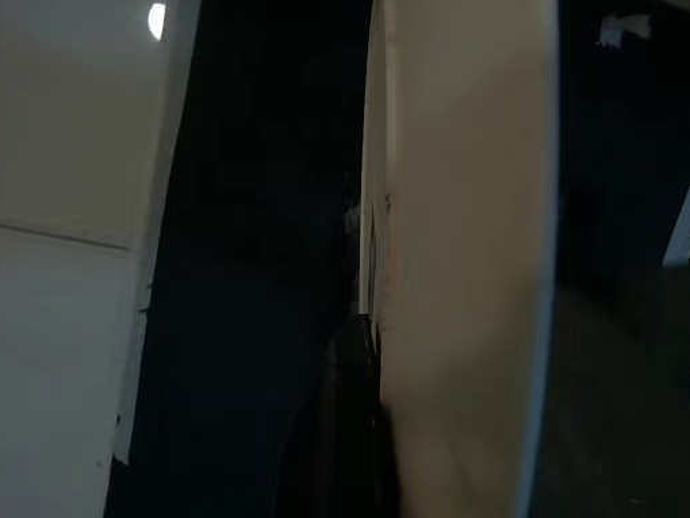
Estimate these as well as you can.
Compared with point (180, 68), is point (337, 398) closer to the camera? Format: JSON Answer: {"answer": true}
For this image, is point (380, 390) less than 100 mm away from the camera? Format: JSON Answer: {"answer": true}
Looking at this photo, what's the depth of point (218, 325)? I need it in millimetres. Format: JSON Answer: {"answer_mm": 542}
dist point (218, 325) to point (337, 398)? I need it in millimetres. Format: JSON Answer: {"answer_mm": 487}
Estimate the distance that separates point (180, 68) and point (380, 390). I need it in millimetres. Format: JSON Answer: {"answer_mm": 512}
What's the distance to point (249, 298) from the camera position? I need it in millimetres. Format: JSON Answer: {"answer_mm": 544}
What is the Euclidean distance between point (249, 298) and point (188, 364)? I need it in millimetres. Format: JSON Answer: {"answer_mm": 89}
